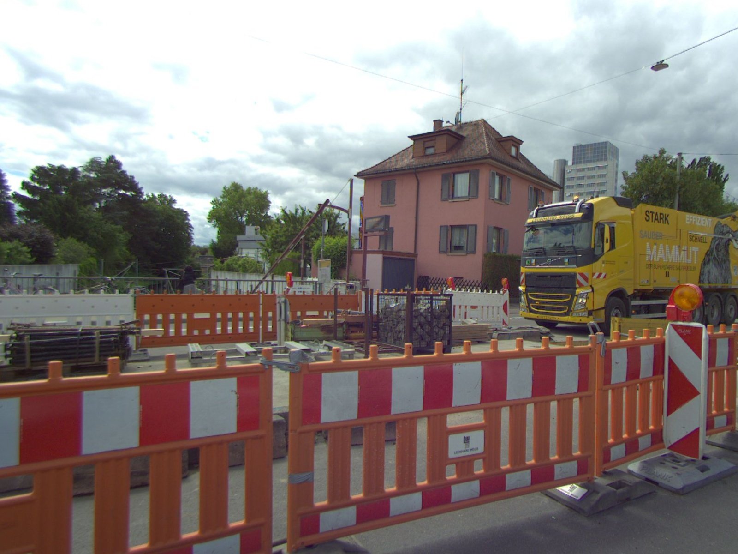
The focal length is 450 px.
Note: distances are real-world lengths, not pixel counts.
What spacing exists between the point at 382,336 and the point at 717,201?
46.0 metres

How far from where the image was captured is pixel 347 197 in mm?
19395

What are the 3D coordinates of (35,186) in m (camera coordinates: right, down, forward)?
(-40.70, -10.63, 58.19)

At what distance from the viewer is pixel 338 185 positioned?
19.2 m

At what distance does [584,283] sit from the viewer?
11.6 metres

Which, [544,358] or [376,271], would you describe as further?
[376,271]

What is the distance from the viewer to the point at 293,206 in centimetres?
3337

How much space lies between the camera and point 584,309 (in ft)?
38.3

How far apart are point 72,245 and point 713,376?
5413 centimetres

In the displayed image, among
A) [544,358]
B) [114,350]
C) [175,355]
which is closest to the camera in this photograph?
[114,350]

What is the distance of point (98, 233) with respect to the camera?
2296 inches

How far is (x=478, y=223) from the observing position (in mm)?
23986

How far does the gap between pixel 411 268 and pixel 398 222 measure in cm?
392

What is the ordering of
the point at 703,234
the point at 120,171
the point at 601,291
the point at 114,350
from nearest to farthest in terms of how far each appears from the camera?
the point at 114,350 → the point at 601,291 → the point at 703,234 → the point at 120,171

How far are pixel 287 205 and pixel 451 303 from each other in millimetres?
23726

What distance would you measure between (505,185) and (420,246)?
5.89 metres

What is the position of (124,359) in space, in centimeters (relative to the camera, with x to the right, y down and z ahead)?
(-335, 110, 644)

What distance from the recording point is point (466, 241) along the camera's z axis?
24396 millimetres

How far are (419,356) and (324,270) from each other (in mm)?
10761

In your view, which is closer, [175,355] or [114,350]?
[114,350]

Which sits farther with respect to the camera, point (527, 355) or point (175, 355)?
point (175, 355)

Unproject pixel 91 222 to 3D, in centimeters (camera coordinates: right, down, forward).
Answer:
(-3479, -656, 5921)

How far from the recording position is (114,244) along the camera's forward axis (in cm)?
6405
